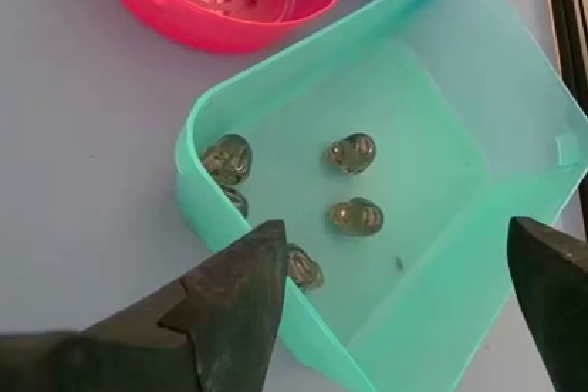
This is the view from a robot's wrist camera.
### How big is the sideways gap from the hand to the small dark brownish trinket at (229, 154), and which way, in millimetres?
59mm left, more or less.

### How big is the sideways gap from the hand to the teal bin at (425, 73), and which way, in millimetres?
36mm right, more or less.

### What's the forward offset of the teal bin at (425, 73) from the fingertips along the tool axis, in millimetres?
Estimated 190mm.

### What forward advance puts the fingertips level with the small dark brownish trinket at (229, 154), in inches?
Around 3.1in forward.

